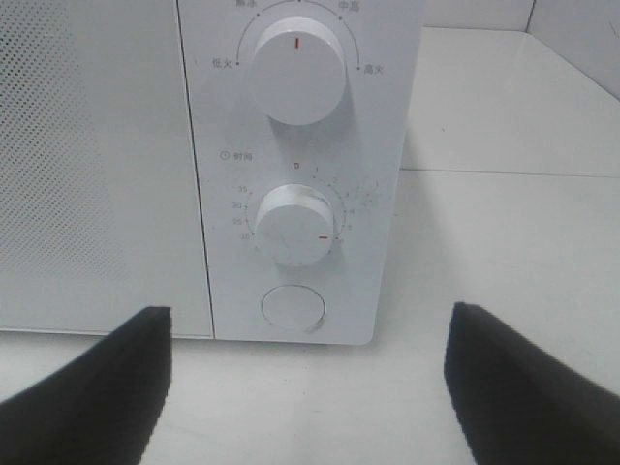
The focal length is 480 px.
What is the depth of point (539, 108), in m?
0.649
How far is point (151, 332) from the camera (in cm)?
10.4
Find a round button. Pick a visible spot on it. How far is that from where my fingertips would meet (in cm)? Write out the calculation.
Where the fingertips would meet: pixel (311, 339), depth ≈ 12.0 cm
Round button: pixel (293, 308), depth ≈ 26.7 cm
Forward = object depth − fingertip depth = 26.7 − 12.0 = 14.7 cm
Right of the fingertips ≈ -1.0 cm
Down from the fingertips ≈ 2.1 cm
Total distance = √(forward² + right² + down²) = √(14.7² + (-1.0)² + 2.1²) = 14.9 cm
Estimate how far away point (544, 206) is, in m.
0.453
